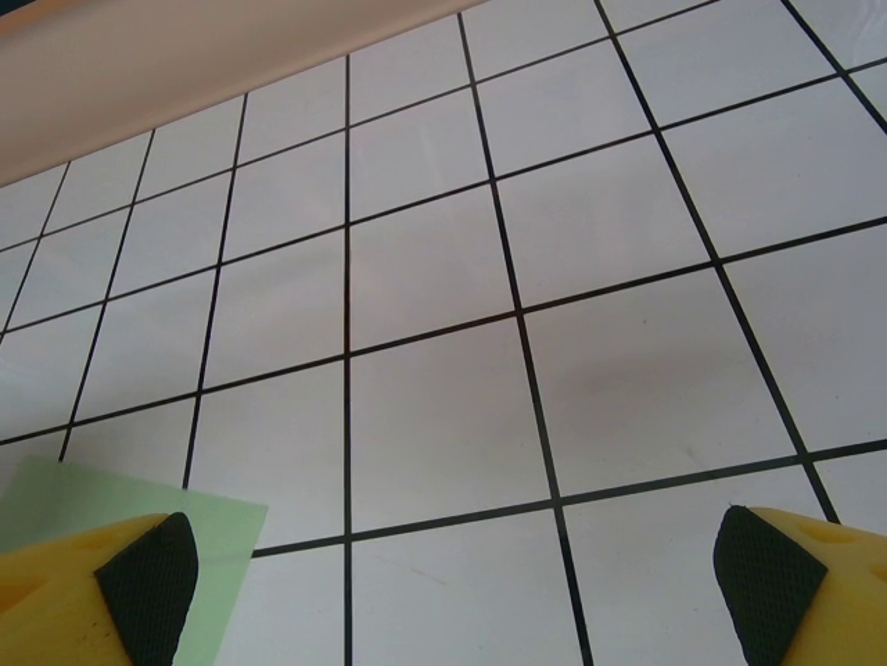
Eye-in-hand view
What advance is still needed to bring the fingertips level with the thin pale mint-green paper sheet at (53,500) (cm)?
Roughly 18.0 cm ahead of the tips.

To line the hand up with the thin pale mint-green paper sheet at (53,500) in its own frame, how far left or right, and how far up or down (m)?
Shift 0.238 m to the left and 0.161 m down.

